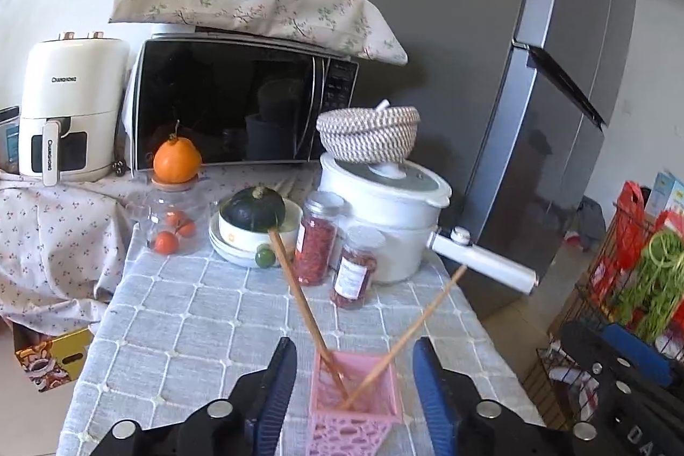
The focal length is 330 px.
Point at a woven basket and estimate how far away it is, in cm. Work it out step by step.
Pixel: (358, 135)
Endpoints: (320, 136), (416, 134)
Apparent span = sqrt((416 - 320)^2 + (136 - 134)^2) = 96 px
True span ≈ 15.7 cm
Depth = focal length * true span / apparent span = 330 * 15.7 / 96 = 54.0 cm
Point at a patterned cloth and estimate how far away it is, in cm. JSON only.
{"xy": [188, 325], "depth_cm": 39.9}
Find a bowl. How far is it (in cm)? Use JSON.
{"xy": [242, 240], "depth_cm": 49.5}
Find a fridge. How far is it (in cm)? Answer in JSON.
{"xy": [511, 77], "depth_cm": 54.1}
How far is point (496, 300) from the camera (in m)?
1.045
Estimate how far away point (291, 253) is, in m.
0.528
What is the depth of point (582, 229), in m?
2.159
